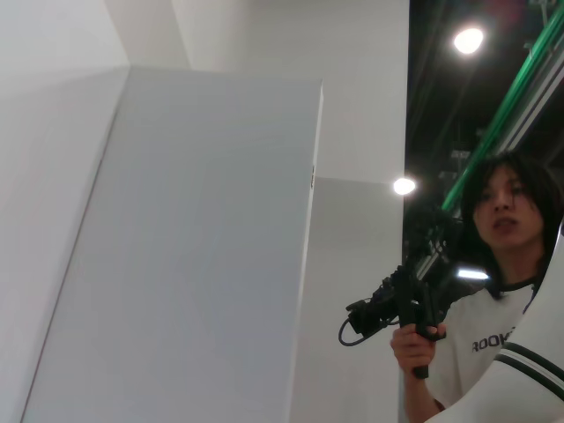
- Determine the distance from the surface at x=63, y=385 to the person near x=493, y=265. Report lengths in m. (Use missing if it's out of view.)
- 0.88 metres.
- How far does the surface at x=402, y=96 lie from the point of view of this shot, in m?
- 2.31 metres.
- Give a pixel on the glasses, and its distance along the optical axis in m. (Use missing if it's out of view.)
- missing
